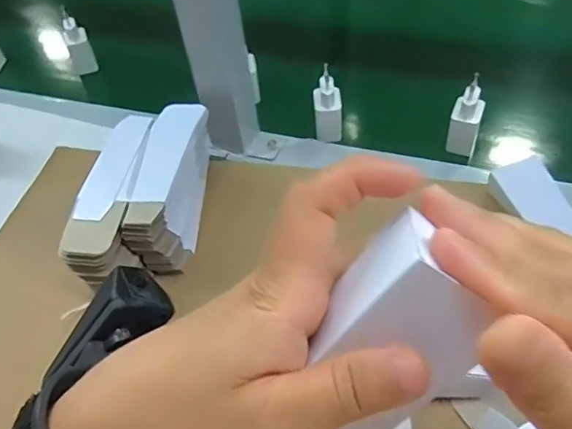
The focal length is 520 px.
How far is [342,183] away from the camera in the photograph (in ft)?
0.524

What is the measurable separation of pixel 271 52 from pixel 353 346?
67.9 cm

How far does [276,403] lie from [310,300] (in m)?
0.032

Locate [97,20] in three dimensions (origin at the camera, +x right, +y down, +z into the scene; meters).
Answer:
(-0.657, -0.673, 1.842)

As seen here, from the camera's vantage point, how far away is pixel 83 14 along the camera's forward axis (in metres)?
1.797

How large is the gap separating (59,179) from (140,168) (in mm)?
159

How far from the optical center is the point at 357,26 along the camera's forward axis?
0.874 m

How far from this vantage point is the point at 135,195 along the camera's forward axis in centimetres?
41.7

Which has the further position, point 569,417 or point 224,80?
point 224,80

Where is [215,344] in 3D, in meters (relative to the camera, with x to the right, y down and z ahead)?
(-0.022, 0.040, 0.160)

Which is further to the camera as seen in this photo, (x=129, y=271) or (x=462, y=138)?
(x=462, y=138)

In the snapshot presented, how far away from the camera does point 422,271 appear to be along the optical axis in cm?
14.6

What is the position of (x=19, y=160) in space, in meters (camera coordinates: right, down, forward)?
(-0.295, -0.059, 0.584)

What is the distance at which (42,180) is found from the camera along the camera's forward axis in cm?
54.7

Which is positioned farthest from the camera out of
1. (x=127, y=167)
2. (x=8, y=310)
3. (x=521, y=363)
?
(x=8, y=310)

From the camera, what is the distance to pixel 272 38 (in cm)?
76.9

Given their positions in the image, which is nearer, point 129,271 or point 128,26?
point 129,271

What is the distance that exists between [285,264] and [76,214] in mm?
295

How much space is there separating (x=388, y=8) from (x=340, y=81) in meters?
0.142

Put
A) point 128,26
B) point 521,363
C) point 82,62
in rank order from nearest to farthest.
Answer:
point 521,363
point 82,62
point 128,26

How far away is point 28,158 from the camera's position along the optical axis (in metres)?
0.592

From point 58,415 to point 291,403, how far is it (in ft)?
0.307

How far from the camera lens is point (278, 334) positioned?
157 mm
